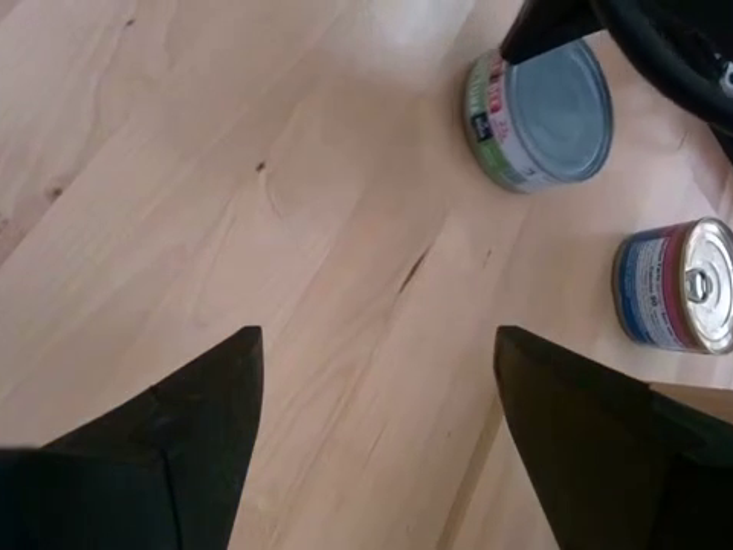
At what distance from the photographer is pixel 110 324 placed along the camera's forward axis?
0.163 meters

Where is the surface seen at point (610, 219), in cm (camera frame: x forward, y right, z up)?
(33.9, 16.0, 3.7)

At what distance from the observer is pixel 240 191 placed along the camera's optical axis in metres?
0.193

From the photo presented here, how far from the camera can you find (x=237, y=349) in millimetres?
93

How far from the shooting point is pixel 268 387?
7.61 inches

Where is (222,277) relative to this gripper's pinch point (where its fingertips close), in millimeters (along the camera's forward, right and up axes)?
(76, -58, 17)

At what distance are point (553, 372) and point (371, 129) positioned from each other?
0.172 meters

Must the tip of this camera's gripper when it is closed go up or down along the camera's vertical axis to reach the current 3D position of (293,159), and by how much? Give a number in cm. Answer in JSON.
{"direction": "up", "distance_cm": 6.7}

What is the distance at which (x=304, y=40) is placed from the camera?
0.215 metres

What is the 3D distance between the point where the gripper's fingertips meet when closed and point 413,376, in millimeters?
130

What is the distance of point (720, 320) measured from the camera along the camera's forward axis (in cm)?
31.6

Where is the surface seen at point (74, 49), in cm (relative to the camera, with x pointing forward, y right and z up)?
(16.2, -10.1, 7.8)

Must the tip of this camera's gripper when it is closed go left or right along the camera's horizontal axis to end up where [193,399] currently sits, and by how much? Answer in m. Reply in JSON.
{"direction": "left", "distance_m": 0.028}

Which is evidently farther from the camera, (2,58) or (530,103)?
(530,103)

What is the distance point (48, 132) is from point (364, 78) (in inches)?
5.38

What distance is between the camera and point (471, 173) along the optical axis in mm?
267

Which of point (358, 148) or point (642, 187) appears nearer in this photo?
point (358, 148)

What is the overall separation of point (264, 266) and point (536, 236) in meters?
0.171

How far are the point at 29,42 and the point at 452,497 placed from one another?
0.837 ft

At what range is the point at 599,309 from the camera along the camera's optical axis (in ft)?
1.062

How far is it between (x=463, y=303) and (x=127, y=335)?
160 mm

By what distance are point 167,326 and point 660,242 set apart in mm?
290

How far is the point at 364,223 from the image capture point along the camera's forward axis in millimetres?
226

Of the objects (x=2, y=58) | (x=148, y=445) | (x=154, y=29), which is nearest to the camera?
(x=148, y=445)

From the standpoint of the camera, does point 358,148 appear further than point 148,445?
Yes

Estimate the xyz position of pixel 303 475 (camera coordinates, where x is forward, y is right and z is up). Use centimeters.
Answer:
(19.9, -2.6, -8.1)

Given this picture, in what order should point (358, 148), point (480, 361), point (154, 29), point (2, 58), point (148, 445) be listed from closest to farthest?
point (148, 445) → point (2, 58) → point (154, 29) → point (358, 148) → point (480, 361)
